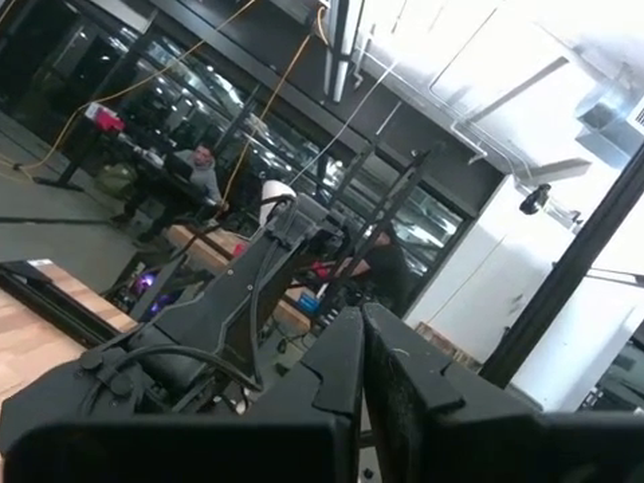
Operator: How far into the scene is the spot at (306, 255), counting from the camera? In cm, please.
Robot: 49.1 cm
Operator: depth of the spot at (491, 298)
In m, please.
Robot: 4.479 m
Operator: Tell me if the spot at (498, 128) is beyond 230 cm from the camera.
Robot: yes
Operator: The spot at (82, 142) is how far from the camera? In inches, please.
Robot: 174.1 in
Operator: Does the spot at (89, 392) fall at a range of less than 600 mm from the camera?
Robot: yes
